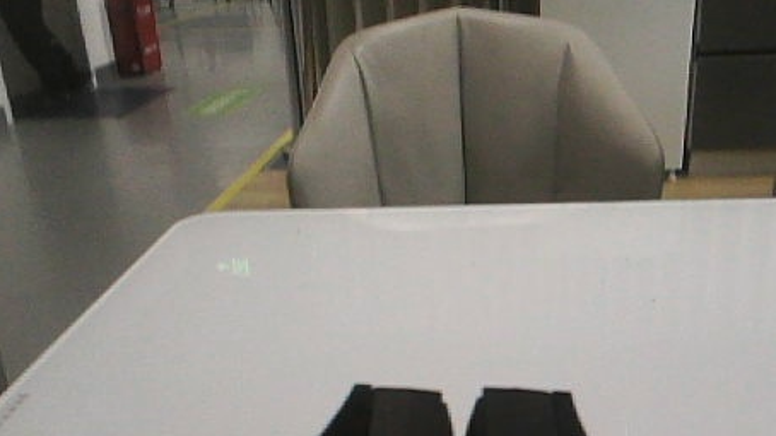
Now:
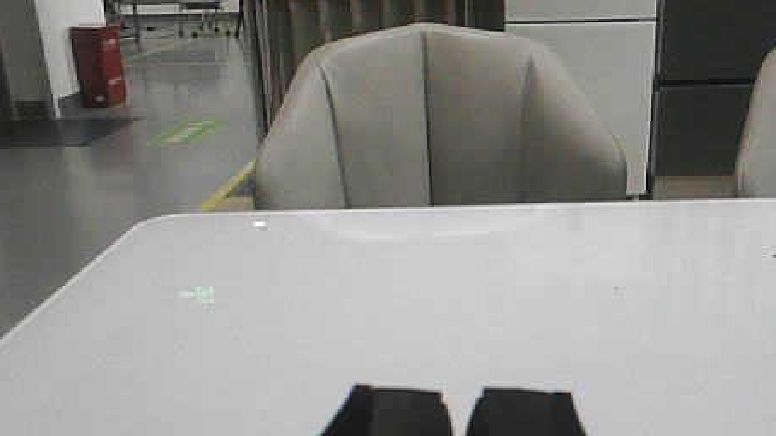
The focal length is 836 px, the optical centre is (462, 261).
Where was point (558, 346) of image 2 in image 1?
[593, 365]
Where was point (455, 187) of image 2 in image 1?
[490, 178]
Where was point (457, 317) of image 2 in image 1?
[492, 330]
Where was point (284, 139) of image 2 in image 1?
[319, 130]
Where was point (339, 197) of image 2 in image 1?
[374, 190]
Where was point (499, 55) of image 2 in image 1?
[535, 42]
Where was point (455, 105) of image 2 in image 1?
[490, 94]
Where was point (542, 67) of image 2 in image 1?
[579, 54]
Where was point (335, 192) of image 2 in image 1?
[370, 185]
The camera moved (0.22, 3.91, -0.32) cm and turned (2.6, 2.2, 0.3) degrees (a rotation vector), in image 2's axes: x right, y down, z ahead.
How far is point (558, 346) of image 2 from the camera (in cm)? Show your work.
In image 1: (593, 365)
Lens distortion: small
Without the rotation = (593, 365) rotated by (-2.6, -2.2, -0.3) degrees = (562, 403)
Shift in y = 403 - 346 = 57 px
Pixels from centre = 403 - 261 = 142 px
Depth = (focal length * move down - pixels from centre * move ahead) / shift = (836 * 3.91 - 142 * (-0.32)) / 57 = (3268.76 - (-45.44)) / 57 = 3314.2 / 57 = 58.1 cm
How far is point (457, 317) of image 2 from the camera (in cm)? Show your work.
In image 1: (492, 330)
Lens distortion: small
Without the rotation = (492, 330) rotated by (-2.6, -2.2, -0.3) degrees = (460, 368)
Shift in y = 368 - 317 = 51 px
Pixels from centre = 368 - 261 = 107 px
Depth = (focal length * move down - pixels from centre * move ahead) / shift = (836 * 3.91 - 107 * (-0.32)) / 51 = (3268.76 - (-34.24)) / 51 = 3303 / 51 = 64.8 cm
